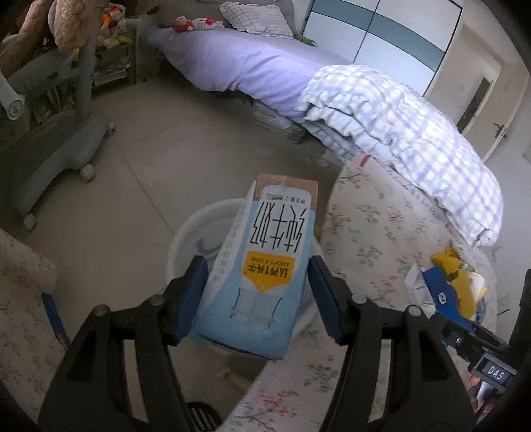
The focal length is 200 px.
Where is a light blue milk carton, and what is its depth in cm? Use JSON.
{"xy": [253, 291], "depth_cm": 10.0}
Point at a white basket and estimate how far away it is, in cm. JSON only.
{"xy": [201, 236], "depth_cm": 27.6}
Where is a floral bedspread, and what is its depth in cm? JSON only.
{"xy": [382, 225], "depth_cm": 29.6}
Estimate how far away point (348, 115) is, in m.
0.427
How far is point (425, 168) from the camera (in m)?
0.350
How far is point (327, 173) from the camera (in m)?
0.869
